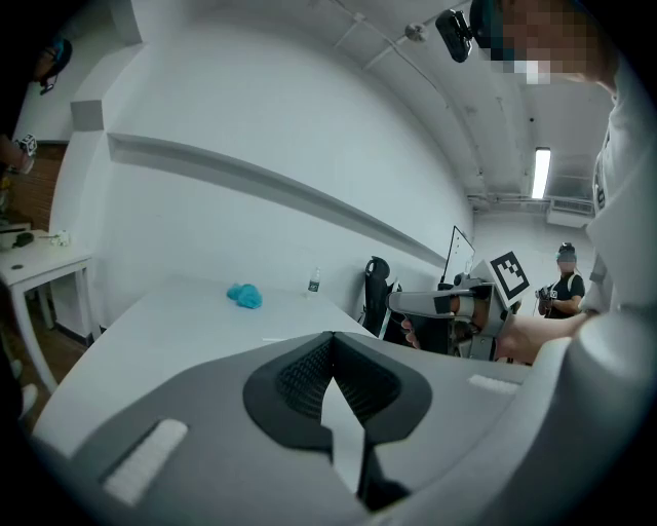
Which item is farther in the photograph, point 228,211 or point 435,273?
point 435,273

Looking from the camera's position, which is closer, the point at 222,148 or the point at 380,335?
the point at 222,148

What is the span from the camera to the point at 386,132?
1.279m

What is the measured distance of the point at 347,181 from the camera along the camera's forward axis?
1.136 meters

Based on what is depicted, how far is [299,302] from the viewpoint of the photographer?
0.915m

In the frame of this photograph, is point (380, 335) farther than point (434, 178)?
No

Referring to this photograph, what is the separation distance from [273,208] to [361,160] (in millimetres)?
838

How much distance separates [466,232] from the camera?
300.2 centimetres

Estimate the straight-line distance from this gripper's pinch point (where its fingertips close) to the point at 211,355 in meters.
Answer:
0.436

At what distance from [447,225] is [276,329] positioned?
2928mm

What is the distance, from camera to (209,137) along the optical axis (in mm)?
613

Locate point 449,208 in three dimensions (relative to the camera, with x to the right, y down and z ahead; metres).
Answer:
(2.079, -0.933, 2.248)

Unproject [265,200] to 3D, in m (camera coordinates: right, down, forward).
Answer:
(-0.449, -0.419, 0.988)

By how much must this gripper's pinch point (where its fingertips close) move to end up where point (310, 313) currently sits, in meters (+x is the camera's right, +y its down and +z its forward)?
(-0.112, 0.226, 0.684)

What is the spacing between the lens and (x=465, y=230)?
2.930 metres

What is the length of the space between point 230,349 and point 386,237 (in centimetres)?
165.8

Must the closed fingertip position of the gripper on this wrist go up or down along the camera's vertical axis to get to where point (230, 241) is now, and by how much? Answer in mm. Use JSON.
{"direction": "up", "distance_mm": 182}

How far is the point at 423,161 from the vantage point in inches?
66.46

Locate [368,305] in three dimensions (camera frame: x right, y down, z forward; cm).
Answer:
(38.3, 45.1, 151.6)

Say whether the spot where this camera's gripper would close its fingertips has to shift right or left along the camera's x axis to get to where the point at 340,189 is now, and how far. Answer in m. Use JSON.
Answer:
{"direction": "right", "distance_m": 0.069}

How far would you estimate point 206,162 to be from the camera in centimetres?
73.5

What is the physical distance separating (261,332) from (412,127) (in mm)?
2581

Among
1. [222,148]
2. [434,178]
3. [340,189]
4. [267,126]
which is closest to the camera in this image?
[222,148]

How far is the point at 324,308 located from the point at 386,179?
131.0 cm

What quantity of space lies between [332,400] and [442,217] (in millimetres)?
2776

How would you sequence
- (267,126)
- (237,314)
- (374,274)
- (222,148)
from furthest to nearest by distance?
(374,274) > (267,126) > (222,148) > (237,314)

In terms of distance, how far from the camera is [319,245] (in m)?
1.273
